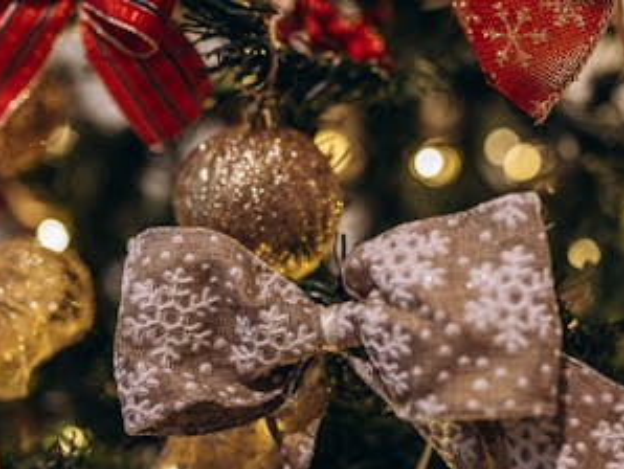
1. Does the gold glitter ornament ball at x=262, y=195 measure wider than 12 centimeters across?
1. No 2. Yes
1
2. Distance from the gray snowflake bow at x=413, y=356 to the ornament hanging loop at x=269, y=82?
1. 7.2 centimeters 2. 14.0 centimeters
2
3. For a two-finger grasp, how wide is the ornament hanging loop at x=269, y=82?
0.5 centimeters
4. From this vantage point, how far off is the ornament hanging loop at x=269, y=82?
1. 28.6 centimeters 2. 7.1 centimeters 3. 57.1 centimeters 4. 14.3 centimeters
3
